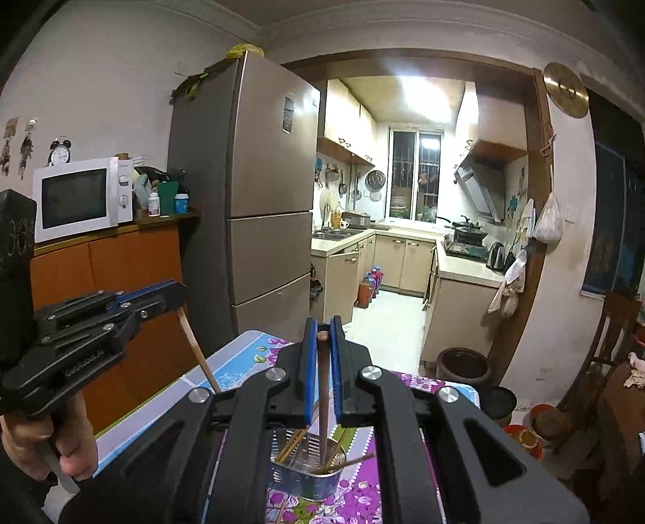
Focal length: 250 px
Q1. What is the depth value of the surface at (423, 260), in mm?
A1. About 2854 mm

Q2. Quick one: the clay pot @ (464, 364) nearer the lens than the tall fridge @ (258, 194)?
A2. No

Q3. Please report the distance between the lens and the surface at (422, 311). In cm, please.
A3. About 263.4 cm

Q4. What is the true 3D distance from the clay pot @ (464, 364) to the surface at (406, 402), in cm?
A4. About 173.6 cm

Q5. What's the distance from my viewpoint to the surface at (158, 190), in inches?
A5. About 29.7 in

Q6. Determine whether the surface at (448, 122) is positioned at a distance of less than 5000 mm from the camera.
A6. Yes

